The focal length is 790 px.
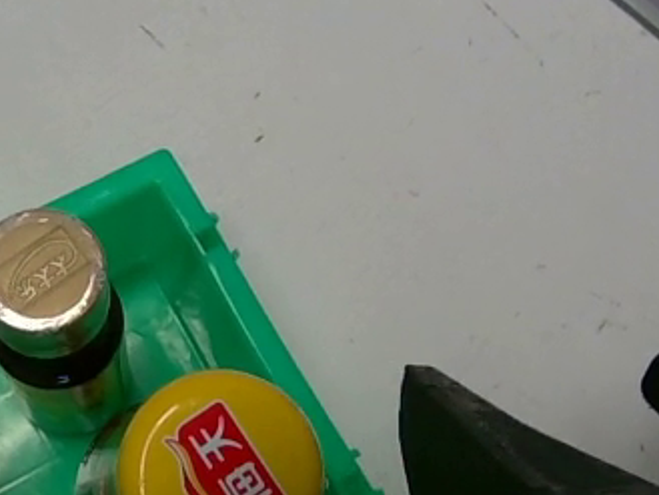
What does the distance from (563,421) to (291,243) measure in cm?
13.9

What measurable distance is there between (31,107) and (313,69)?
0.130m

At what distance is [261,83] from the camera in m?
0.364

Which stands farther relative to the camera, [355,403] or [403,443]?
[355,403]

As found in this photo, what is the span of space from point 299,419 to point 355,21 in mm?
295

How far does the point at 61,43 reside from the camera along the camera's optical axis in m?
0.345

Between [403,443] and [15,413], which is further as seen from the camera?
[15,413]

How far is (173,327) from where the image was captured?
311 mm

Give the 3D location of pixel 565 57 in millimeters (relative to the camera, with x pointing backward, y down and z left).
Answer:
(-412, -93, -114)

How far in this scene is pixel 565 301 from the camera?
368 millimetres

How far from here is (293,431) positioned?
125 mm

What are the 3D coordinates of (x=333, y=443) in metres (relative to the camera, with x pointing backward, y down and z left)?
(-0.240, 0.060, -0.001)

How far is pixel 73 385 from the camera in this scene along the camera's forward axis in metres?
0.199

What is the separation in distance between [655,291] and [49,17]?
303 mm

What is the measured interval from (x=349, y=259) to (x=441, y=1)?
146 mm

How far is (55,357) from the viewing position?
0.184 meters

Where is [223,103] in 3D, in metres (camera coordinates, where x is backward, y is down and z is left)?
(-0.355, -0.065, 0.048)

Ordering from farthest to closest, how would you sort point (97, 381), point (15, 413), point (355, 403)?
1. point (355, 403)
2. point (15, 413)
3. point (97, 381)

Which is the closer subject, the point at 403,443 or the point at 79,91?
the point at 403,443

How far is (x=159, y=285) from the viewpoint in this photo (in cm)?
30.8

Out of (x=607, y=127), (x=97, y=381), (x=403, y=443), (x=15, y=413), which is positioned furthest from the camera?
(x=607, y=127)

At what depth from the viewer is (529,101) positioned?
39.8cm

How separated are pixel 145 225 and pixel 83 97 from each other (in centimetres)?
10.4
